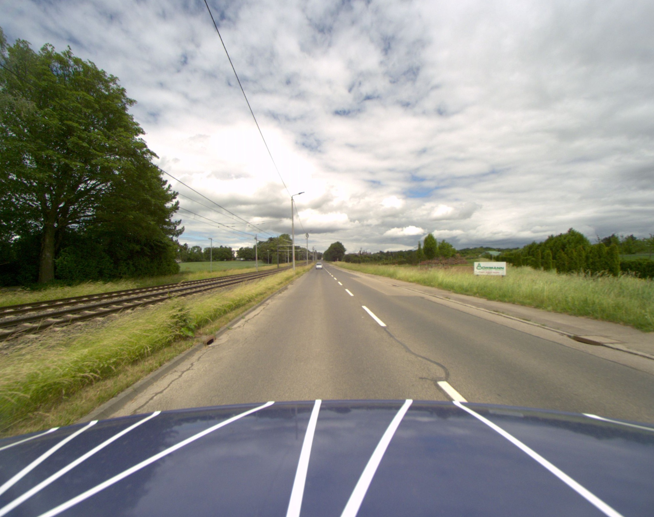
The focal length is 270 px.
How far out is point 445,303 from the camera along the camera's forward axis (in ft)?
35.4

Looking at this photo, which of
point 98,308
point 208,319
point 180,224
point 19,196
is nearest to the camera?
point 208,319

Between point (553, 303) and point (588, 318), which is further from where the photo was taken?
point (553, 303)

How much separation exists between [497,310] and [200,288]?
710 inches

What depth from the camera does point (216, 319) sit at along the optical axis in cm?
713

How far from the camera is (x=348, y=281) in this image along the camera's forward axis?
22.2 m

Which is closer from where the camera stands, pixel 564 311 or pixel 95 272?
pixel 564 311

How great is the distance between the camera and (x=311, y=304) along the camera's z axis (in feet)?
34.7

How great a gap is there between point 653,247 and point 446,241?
2833 cm

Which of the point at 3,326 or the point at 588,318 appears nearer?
the point at 588,318

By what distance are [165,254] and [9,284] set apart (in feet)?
43.6

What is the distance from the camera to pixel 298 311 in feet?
30.6

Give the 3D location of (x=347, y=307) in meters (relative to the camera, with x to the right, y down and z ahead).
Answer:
(0.74, 1.79, 9.85)

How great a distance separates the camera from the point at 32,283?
63.5 ft

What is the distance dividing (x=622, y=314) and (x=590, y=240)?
45.4m

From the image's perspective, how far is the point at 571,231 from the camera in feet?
151

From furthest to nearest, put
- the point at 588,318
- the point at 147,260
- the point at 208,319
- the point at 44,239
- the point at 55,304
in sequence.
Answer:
the point at 147,260, the point at 44,239, the point at 55,304, the point at 588,318, the point at 208,319

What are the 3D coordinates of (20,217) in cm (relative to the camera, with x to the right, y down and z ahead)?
(-1986, -263, 1681)

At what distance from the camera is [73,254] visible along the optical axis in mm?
21298

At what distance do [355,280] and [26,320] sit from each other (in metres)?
19.9

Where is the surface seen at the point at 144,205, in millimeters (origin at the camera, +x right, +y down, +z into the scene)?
(-14611, -4172, 21105)

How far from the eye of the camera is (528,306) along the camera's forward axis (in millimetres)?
9029

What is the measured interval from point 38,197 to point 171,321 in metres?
23.4
